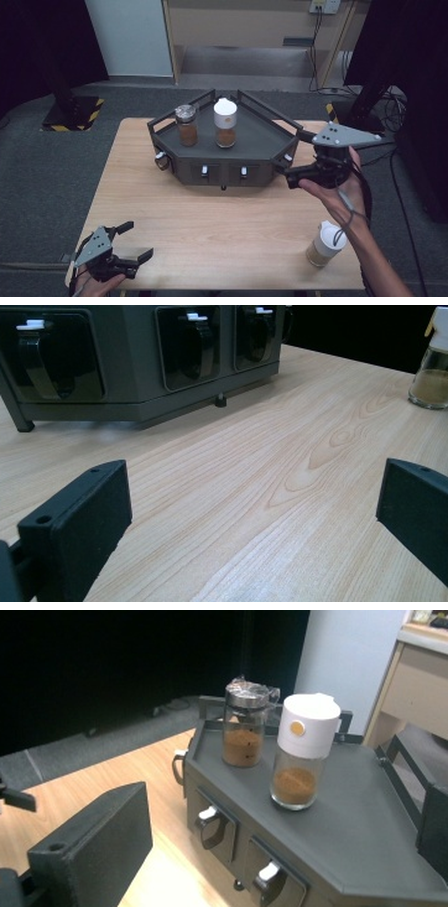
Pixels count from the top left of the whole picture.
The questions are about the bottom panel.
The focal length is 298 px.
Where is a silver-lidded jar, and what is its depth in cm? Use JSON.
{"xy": [245, 723], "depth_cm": 41.3}
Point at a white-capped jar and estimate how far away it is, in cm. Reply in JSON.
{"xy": [303, 749], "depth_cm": 33.4}
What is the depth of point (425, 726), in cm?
150.8
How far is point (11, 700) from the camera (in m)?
1.375
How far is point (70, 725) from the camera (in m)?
1.615
